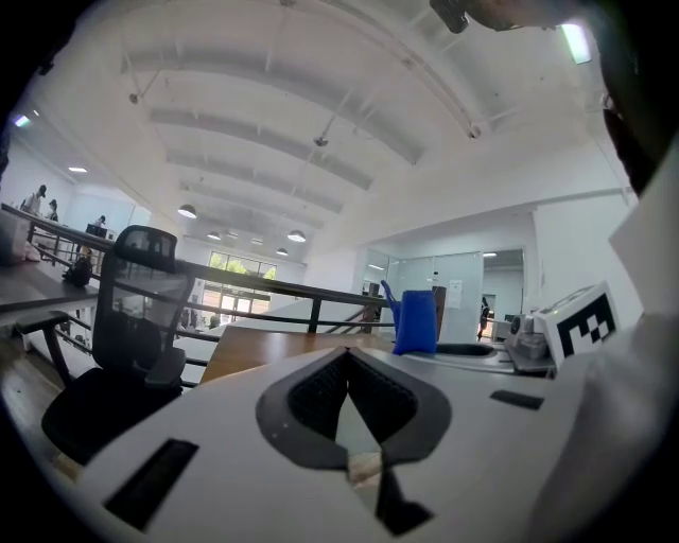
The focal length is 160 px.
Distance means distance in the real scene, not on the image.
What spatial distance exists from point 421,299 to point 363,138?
2887mm

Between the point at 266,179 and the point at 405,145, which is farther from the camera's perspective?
the point at 266,179

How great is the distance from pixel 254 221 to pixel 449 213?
5994 millimetres

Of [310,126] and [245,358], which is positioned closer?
[245,358]

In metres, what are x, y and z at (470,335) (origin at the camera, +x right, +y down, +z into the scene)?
(2.704, 1.392, 2.726)

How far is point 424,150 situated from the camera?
2.307m

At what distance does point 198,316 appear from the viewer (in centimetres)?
477.6

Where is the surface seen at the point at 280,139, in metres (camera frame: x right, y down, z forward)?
(-1.247, -2.633, 2.575)

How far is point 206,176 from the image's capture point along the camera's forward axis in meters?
3.227

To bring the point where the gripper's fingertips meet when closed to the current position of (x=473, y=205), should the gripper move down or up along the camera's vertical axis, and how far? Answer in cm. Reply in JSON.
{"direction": "up", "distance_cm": 85.0}

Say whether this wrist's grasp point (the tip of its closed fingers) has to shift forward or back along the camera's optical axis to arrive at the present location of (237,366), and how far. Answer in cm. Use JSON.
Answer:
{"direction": "forward", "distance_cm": 29.0}

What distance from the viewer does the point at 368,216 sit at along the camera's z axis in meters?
3.475

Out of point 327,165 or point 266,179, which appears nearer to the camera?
point 327,165

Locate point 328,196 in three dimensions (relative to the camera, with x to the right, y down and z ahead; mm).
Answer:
(-405, -2077, 4277)

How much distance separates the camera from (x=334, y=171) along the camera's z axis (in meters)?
3.244

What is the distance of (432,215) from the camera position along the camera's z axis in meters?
2.084

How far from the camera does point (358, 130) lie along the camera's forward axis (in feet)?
6.595

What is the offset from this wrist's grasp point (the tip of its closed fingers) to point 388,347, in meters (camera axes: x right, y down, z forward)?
(0.273, 0.419, 0.793)

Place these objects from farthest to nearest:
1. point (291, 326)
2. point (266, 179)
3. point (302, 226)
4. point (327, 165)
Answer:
point (302, 226)
point (266, 179)
point (327, 165)
point (291, 326)

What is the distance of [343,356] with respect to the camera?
0.321ft

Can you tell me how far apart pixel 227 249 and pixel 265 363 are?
6.382m

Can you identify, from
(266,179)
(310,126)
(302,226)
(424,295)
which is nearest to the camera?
(424,295)

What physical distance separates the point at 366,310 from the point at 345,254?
1882 millimetres

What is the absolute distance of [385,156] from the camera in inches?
105.88

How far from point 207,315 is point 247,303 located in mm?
1634

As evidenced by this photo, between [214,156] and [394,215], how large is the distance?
434.1cm

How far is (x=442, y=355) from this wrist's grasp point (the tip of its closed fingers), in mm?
87
